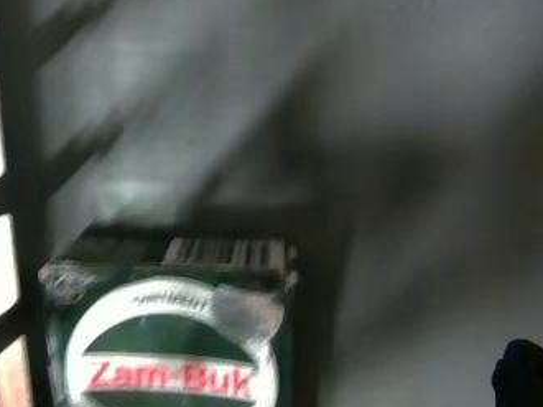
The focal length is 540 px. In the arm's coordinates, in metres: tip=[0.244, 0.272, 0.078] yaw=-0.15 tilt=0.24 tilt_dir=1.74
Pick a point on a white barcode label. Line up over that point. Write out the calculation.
White barcode label: pixel (190, 251)
Where the gripper would land: (240, 293)
Gap right in the image ≈ -0.015 m
Gap up in the image ≈ 0.005 m
Image right, in the arm's axes = (cos(yaw), sin(yaw)) = (cos(-0.15), sin(-0.15)) = (0.989, -0.149)
Image up, in the arm's axes = (-sin(yaw), cos(yaw)) = (0.149, 0.989)
Move = gap right · image right + gap up · image up = -0.015 · (0.989, -0.149) + 0.005 · (0.149, 0.989) = (-0.014, 0.007) m
New position = tip + move = (0.244, 0.272) + (-0.014, 0.007) = (0.230, 0.279) m
Length of the move = √((-0.014)² + 0.007²) = 0.016 m
Lined up already (within 0.02 m)? 0.016 < 0.02, so yes
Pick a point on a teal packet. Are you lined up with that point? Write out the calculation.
Teal packet: pixel (168, 305)
Where the gripper would land: (240, 293)
Gap right in the image ≈ -0.018 m
Gap up in the image ≈ -0.004 m
Image right, in the arm's axes = (cos(yaw), sin(yaw)) = (cos(-0.15), sin(-0.15)) = (0.989, -0.149)
Image up, in the arm's axes = (-sin(yaw), cos(yaw)) = (0.149, 0.989)
Move = gap right · image right + gap up · image up = -0.018 · (0.989, -0.149) + (-0.004) · (0.149, 0.989) = (-0.018, -0.001) m
New position = tip + move = (0.244, 0.272) + (-0.018, -0.001) = (0.226, 0.271) m
Length of the move = √((-0.018)² + (-0.001)²) = 0.018 m
Lined up (within 0.02 m)? 0.018 < 0.02, so yes
